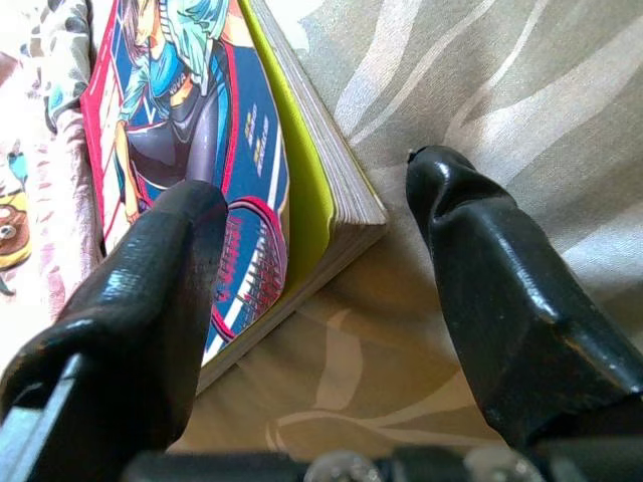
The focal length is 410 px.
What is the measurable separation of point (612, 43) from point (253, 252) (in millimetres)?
86

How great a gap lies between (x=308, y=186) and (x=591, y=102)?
0.180 ft

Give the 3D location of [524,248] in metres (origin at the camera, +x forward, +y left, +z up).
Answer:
(0.067, -0.034, -0.002)

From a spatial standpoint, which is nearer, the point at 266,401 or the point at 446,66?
the point at 446,66

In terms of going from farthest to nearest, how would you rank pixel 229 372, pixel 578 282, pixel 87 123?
pixel 87 123, pixel 229 372, pixel 578 282

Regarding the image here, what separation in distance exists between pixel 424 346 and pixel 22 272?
36.3 cm

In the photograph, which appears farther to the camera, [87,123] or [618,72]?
[87,123]

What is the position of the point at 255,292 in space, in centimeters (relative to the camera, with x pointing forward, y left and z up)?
(10.5, 1.6, -1.5)

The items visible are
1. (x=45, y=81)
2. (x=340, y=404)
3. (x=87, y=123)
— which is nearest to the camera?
(x=340, y=404)

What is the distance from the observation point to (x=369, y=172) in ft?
0.334

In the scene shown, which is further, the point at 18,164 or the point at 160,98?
the point at 18,164

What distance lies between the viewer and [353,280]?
0.340 ft

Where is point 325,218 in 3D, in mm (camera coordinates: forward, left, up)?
(81, -1, 3)

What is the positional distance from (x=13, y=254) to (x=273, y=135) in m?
0.357

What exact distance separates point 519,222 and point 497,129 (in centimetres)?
2.2

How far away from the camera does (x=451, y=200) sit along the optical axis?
83 millimetres

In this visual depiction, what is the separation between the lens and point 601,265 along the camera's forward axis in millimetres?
73

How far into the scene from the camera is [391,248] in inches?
3.83

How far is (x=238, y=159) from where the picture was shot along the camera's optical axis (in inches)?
4.44

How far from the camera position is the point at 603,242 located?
0.239 feet

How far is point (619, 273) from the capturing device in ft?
0.234

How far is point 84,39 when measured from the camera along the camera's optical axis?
27.9 centimetres

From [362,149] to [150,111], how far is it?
0.367 feet
